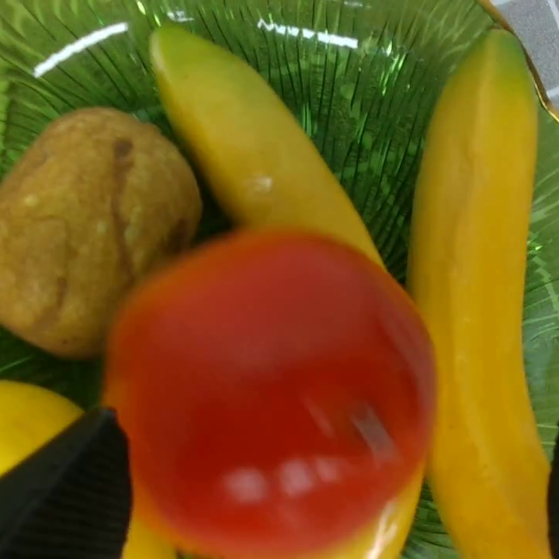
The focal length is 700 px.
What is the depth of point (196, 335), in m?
0.138
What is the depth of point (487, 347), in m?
0.207
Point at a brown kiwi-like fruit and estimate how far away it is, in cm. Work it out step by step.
Position in the image: (73, 225)
Endpoints: (2, 326), (161, 133)
Size in pixels = sqrt((161 - 2)**2 + (326 - 133)**2) = 250 px
Actual size ~ 6.2 cm
Distance = focal length * actual size / size in pixels = 700 * 6.2 / 250 = 17.4 cm
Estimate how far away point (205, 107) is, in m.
0.194
